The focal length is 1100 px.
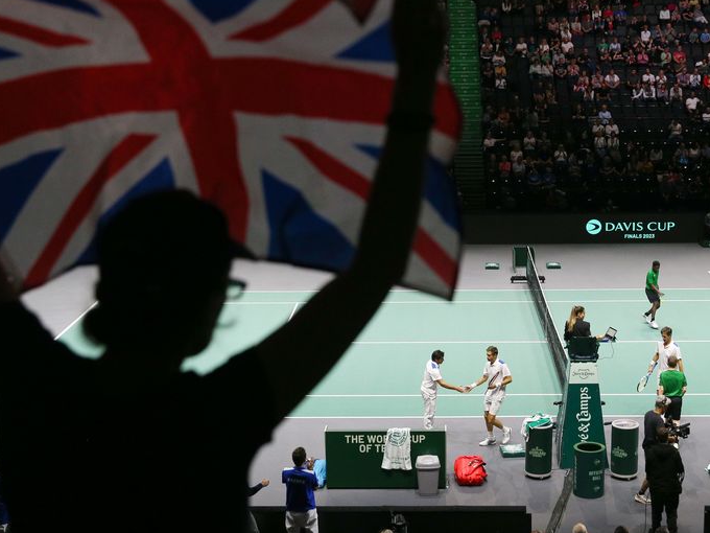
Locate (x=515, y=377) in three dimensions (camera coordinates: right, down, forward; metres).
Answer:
(3.24, 2.25, 22.15)

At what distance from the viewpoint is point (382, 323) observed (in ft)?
86.5

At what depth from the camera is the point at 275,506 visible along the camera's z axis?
15243 millimetres

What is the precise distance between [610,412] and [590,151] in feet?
63.0

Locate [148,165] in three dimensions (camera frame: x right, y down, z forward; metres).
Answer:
(-0.47, -0.23, 2.54)

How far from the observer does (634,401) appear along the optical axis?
67.8ft

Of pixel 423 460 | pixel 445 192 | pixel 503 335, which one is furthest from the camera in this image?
pixel 503 335

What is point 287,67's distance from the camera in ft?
8.27

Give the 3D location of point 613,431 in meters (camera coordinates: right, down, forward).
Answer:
(4.08, 2.59, 17.23)

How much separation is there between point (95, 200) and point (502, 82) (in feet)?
131

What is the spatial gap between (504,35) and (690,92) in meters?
7.75

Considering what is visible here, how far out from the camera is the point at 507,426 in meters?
19.4

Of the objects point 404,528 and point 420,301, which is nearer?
point 404,528

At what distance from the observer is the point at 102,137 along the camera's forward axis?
98.4 inches

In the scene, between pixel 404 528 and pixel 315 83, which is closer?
pixel 315 83

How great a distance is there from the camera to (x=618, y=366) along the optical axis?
22.8m

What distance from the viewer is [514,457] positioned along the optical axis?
59.6 ft

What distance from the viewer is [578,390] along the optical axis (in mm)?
17294

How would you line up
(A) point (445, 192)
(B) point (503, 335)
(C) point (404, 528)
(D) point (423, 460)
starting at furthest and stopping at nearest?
(B) point (503, 335) → (D) point (423, 460) → (C) point (404, 528) → (A) point (445, 192)

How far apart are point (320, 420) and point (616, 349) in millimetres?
7543

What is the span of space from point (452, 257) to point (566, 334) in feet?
62.1

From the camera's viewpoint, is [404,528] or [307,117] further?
[404,528]

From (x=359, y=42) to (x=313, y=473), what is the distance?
12.3m
